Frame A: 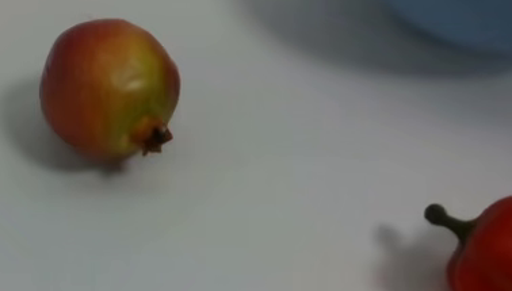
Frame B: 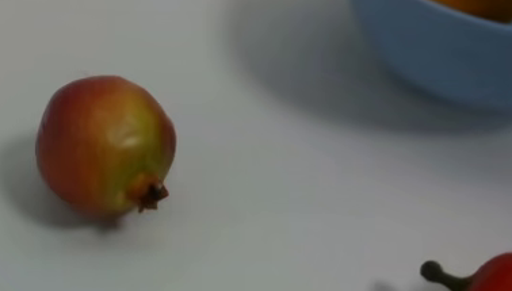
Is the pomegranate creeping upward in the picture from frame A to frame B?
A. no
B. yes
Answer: A. no
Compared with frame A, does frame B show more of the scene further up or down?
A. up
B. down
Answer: A. up
